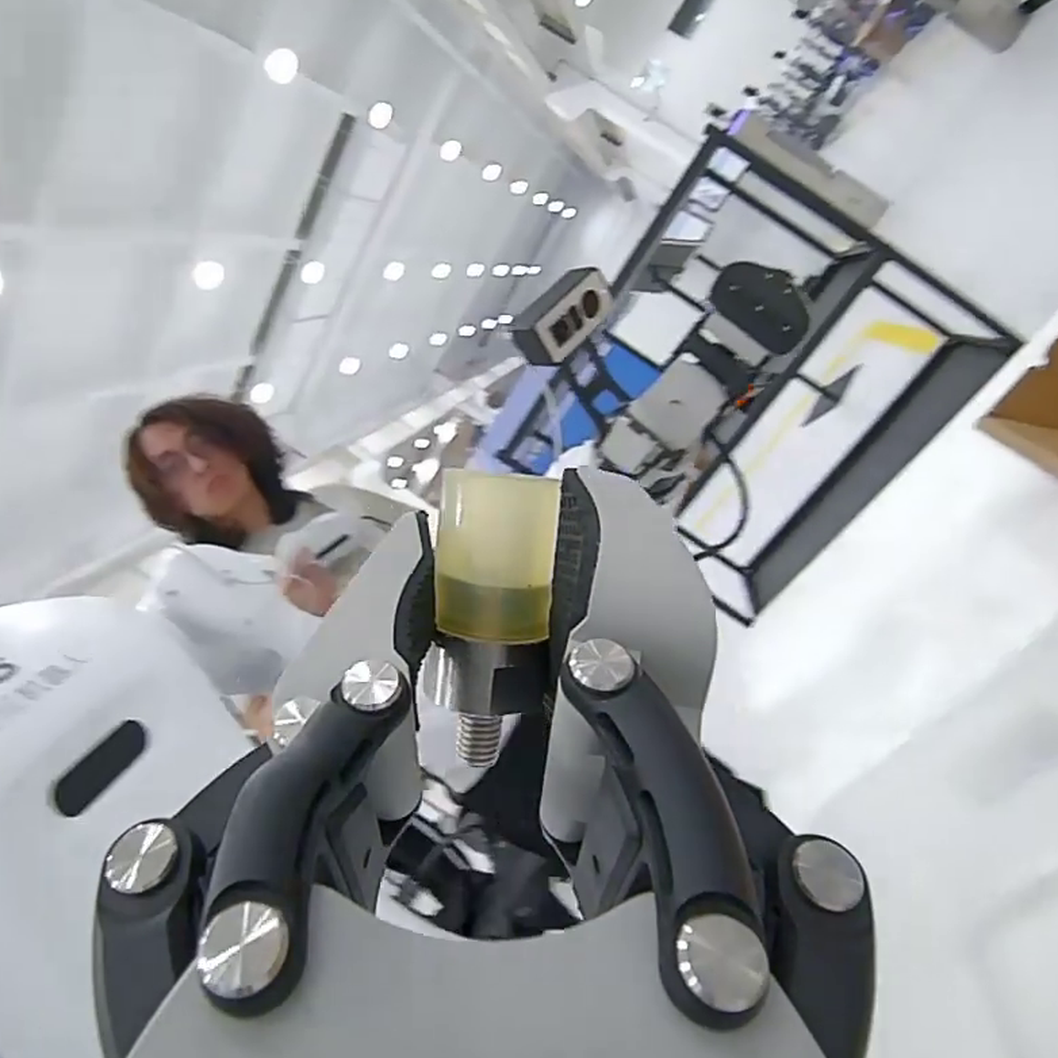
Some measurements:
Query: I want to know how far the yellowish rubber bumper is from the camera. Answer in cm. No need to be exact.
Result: 12cm
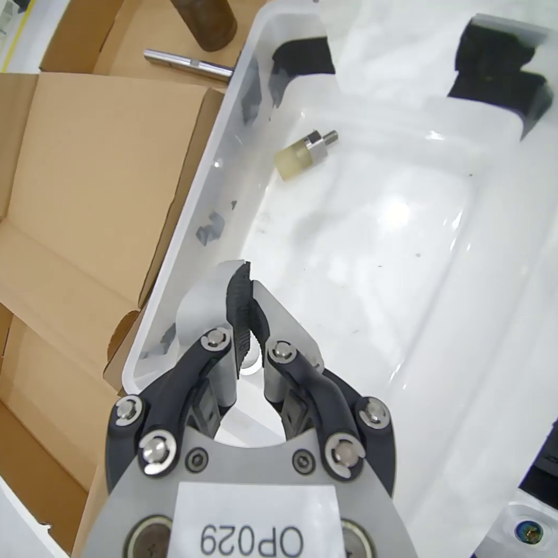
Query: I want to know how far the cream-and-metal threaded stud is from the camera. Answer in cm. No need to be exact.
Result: 22cm
